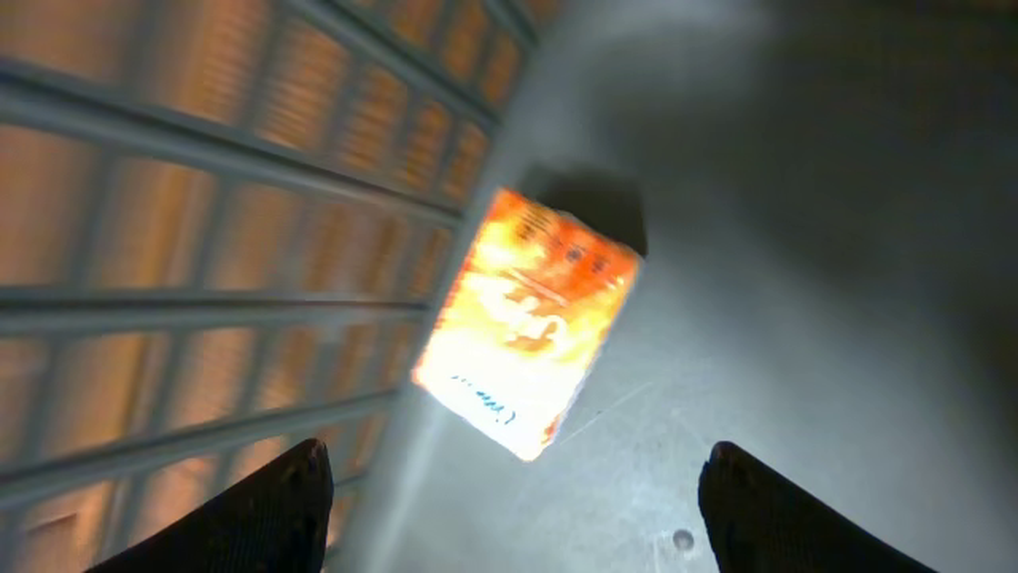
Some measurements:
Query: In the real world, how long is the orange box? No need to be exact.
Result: 7 cm.
